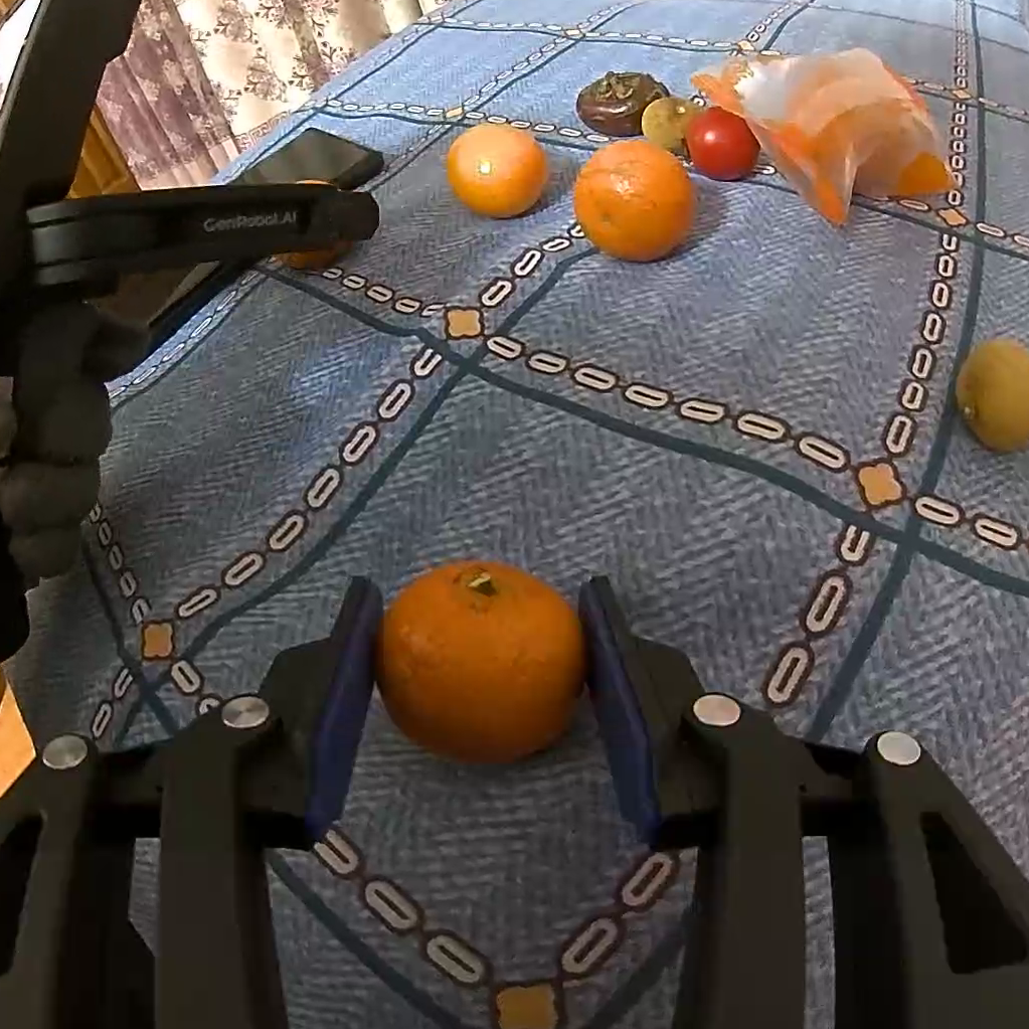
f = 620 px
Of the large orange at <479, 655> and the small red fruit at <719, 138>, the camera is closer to the large orange.
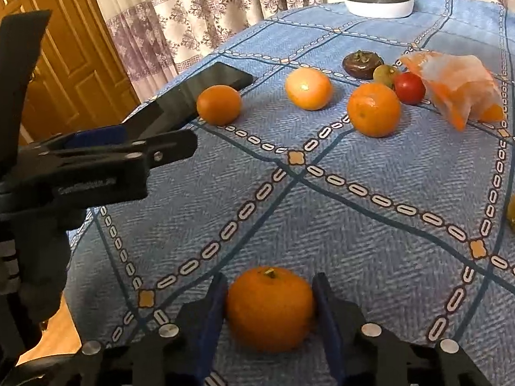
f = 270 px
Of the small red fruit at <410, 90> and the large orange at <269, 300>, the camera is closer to the large orange.
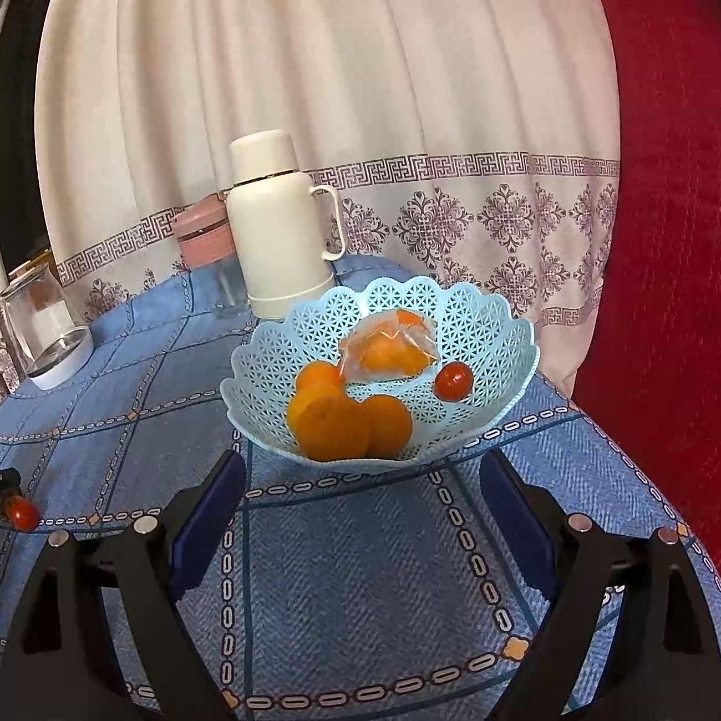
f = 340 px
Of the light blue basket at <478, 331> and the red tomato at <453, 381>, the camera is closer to the red tomato.
